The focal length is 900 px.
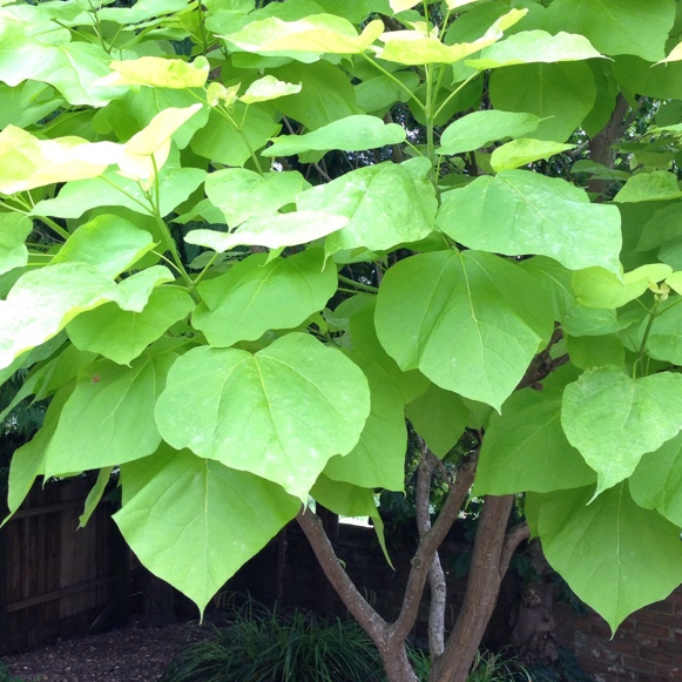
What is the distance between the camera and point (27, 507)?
23.3ft

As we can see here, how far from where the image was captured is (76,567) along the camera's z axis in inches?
303

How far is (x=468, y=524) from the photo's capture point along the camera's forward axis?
21.5 feet

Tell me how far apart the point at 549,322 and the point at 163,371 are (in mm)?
443

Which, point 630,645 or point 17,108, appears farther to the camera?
point 630,645

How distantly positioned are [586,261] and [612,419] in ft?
0.55

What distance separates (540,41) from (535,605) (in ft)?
19.4

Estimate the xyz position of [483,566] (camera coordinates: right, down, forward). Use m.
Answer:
(0.33, 0.52, 2.09)

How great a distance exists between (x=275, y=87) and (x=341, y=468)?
1.48 feet

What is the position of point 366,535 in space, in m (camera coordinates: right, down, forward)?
(0.21, 1.55, 7.17)

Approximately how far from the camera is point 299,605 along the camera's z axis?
7.63 meters

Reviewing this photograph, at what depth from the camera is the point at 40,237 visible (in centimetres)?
459

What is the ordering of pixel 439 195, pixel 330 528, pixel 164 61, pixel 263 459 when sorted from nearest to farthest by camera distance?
pixel 263 459 → pixel 164 61 → pixel 439 195 → pixel 330 528

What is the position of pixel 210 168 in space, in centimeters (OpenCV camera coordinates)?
(-23, -30, 155)

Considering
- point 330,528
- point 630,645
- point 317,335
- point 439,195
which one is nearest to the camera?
point 439,195

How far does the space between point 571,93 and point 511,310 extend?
45cm

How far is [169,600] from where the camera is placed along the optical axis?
7.98 meters

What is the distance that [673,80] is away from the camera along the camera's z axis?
134cm

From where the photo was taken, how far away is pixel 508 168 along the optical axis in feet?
3.29

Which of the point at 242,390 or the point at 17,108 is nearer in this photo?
the point at 242,390

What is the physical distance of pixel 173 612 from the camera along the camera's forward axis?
7.98m

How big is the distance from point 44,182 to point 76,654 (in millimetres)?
7113

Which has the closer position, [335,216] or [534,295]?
[335,216]
